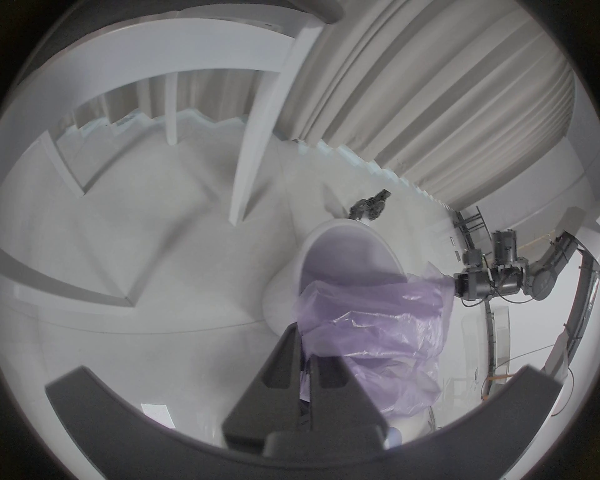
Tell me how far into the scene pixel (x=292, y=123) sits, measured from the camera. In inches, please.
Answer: 22.1 inches
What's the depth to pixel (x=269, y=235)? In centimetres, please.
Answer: 44.4 centimetres
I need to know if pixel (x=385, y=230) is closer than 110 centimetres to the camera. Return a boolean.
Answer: true
